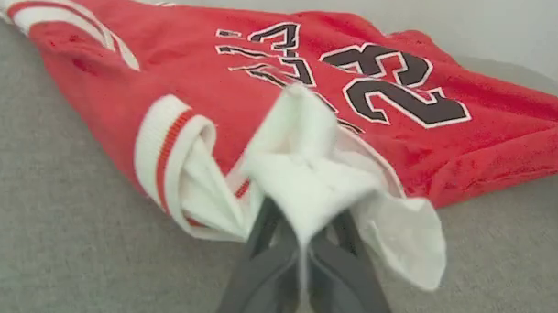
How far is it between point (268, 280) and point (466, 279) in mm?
186

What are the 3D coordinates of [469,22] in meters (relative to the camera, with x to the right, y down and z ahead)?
(0.290, -0.204, 0.650)

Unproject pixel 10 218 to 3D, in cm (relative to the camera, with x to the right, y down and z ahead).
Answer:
(-9.7, 2.2, 17.2)

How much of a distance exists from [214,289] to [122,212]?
4.8 centimetres

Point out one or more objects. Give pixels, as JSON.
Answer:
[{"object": "bunched white sleeve", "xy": [309, 184]}]

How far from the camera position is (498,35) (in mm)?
699

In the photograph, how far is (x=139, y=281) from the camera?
0.171m

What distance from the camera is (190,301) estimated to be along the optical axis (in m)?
0.172

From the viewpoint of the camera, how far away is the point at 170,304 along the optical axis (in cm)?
17.0

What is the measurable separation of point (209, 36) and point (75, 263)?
0.567 feet

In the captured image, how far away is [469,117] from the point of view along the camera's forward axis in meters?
0.315

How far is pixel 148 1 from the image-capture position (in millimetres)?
463

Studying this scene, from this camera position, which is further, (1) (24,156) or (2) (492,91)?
(2) (492,91)

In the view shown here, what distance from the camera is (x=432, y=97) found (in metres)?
0.323

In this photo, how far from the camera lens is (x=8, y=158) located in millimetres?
190

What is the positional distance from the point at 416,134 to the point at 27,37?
23.2 centimetres
